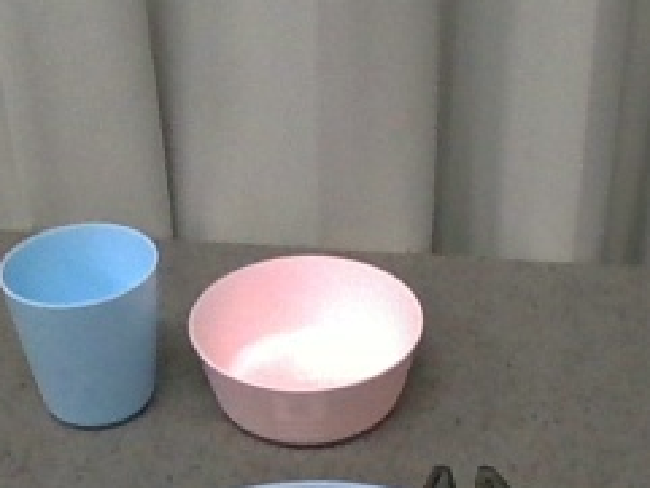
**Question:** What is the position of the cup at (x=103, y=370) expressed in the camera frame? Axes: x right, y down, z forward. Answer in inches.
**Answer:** [-4.7, 2.3, 20.9]

